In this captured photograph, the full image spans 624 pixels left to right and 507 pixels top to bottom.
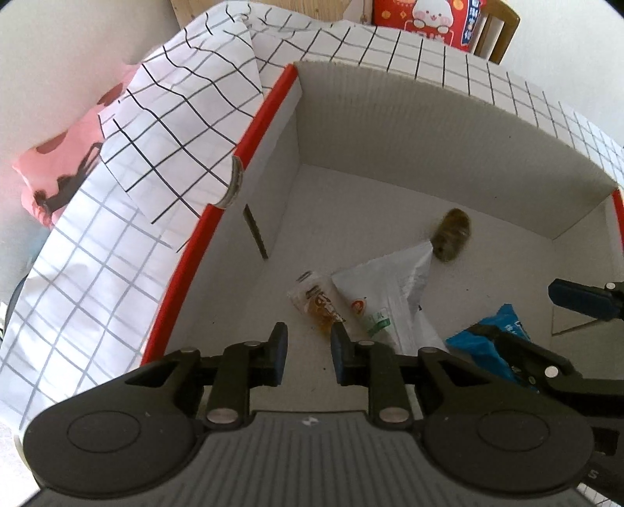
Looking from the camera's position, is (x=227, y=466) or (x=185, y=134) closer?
(x=227, y=466)

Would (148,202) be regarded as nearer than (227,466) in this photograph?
No

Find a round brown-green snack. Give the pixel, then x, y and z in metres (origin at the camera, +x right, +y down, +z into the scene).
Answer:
[451, 234], at (0.110, -0.019, 0.205)

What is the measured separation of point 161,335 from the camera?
0.334 feet

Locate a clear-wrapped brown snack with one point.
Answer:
(318,302)

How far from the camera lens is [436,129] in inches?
6.98

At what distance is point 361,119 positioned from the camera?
0.19 m

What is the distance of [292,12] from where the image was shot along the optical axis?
0.35 m

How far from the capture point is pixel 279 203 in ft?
0.70

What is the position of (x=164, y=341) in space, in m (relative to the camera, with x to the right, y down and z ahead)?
(-0.057, 0.032, 0.103)

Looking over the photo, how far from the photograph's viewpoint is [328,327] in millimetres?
197

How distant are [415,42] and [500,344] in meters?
0.43

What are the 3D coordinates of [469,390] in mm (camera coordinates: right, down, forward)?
(42, 35, 63)

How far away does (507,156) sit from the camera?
0.555 feet

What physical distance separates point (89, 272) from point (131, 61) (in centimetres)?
41.5

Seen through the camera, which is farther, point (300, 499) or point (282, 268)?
point (282, 268)

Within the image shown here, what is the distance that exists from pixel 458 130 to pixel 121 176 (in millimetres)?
297

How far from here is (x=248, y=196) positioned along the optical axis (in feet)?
0.49

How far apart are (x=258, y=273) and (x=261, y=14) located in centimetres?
41.9

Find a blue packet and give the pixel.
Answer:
[488,343]

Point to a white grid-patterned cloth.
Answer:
(97, 273)

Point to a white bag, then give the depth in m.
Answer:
(387, 301), 0.171 m
